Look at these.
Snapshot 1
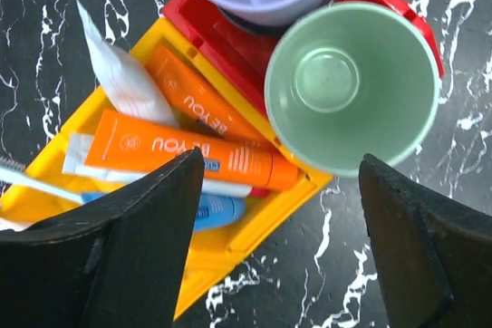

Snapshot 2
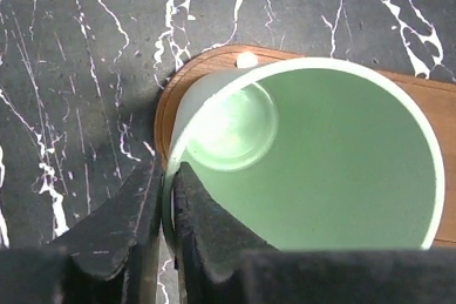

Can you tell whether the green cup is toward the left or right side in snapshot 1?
right
